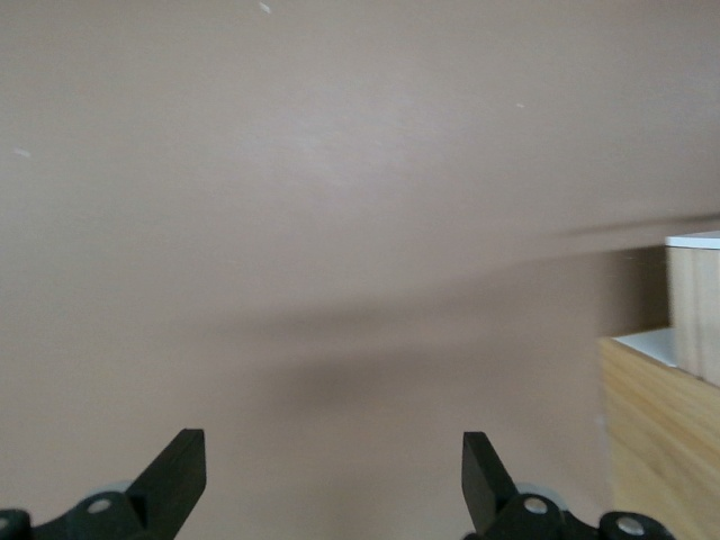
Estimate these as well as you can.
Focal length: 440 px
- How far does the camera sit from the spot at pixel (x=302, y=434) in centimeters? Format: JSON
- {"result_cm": 45.7}
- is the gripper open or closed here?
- open
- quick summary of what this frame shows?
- A plain beige-grey surface with a few small pale marks and soft shadows, two black gripper fingers at the bottom, and stepped light-wood pieces with white tops at the right edge.
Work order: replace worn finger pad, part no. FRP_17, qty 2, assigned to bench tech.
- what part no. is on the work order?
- FRP_17
